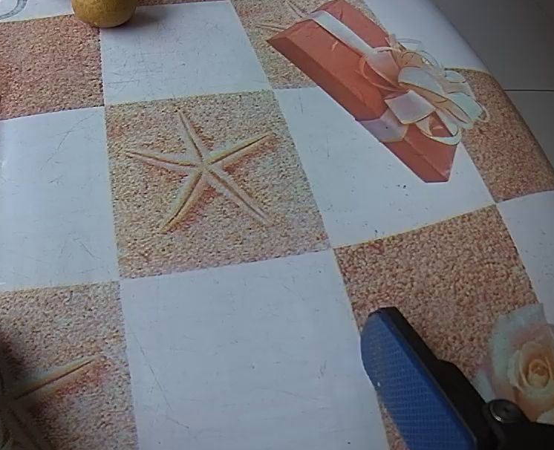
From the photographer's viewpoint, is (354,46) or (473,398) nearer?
(473,398)

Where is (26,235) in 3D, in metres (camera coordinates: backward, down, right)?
(-0.117, 0.004, -0.072)

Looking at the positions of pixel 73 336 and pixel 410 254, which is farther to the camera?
pixel 410 254

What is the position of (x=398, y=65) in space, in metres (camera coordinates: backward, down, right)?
(-0.182, -0.065, 0.054)

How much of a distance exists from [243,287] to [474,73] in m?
0.149

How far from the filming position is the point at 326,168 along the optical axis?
15.0cm

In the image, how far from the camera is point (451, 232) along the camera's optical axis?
0.474 ft

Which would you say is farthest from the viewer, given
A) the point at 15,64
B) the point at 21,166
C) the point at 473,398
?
the point at 15,64

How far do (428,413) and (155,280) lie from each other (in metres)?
0.077

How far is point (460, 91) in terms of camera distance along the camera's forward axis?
0.179 meters

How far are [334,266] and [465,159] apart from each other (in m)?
0.071

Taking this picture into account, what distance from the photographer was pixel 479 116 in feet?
0.571

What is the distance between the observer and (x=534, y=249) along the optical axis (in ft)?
0.476

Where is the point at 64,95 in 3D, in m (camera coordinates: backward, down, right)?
(-0.147, -0.047, -0.075)

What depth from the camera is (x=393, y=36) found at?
19.3 cm

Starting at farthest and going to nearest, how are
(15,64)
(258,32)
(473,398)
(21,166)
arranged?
(258,32) → (15,64) → (21,166) → (473,398)

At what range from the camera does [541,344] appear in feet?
0.420

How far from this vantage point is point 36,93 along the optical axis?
0.477 feet

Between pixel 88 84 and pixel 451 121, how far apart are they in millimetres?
141

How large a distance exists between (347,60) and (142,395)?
148 mm

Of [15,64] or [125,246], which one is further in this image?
[15,64]

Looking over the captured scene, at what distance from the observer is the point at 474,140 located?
166mm

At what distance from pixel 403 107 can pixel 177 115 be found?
3.44 inches
